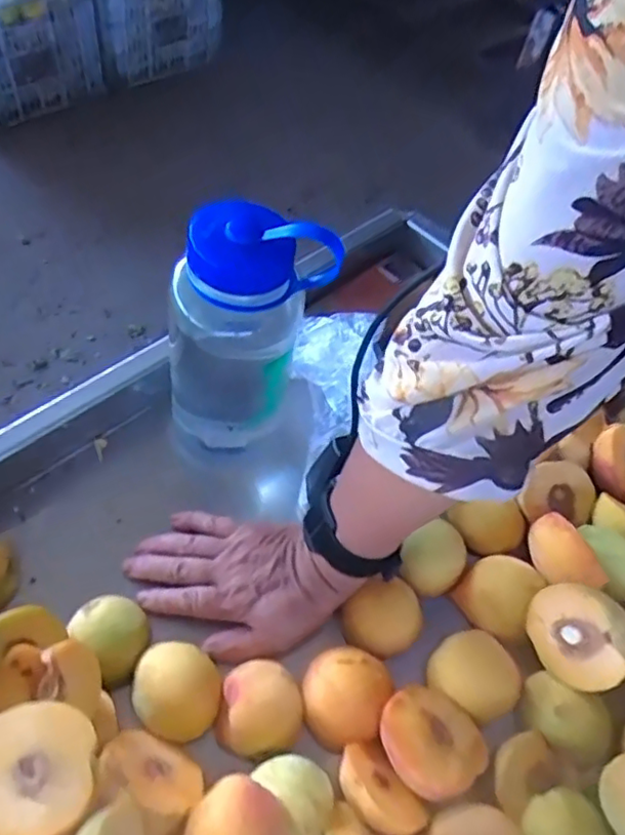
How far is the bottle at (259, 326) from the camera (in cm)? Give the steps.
Edge pixels: (279, 213), (182, 431)
Physical span ≈ 17.6 cm
Span in pixels = √((279 - 182)² + (431 - 213)²) = 239 px
Focal length ≈ 630 px
Depth = focal length · physical span / span in pixels = 630 · 17.6 / 239 = 46.4 cm
